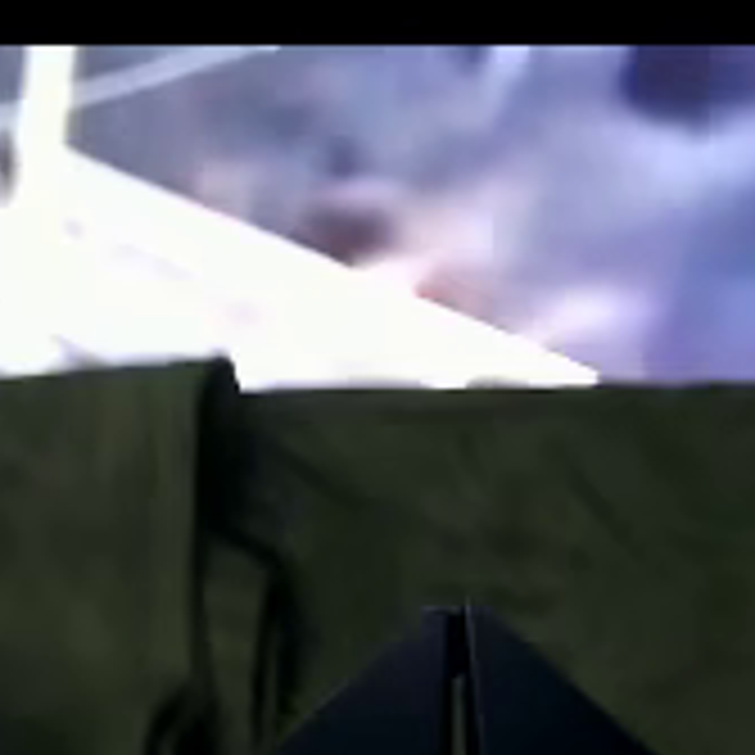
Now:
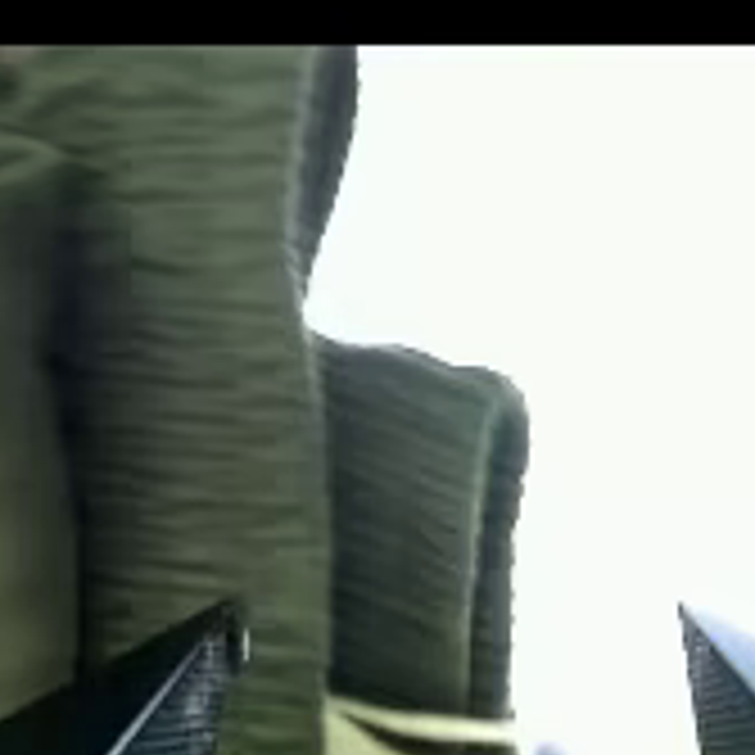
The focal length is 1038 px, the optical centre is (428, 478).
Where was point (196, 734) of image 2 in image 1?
on the gripper
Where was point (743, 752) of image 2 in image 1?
on the gripper
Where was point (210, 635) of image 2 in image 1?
on the gripper
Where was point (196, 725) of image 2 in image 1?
on the gripper
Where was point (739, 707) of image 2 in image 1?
on the gripper
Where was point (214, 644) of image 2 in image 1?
on the gripper
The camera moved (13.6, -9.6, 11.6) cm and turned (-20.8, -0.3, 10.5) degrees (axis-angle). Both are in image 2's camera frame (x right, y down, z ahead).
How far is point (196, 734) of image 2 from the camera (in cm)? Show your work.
Match in image 1: it moves with the camera, so can't triangulate
Estimated depth ≈ 14.9 cm
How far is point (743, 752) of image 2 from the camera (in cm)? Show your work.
Match in image 1: it moves with the camera, so can't triangulate
Estimated depth ≈ 14.0 cm
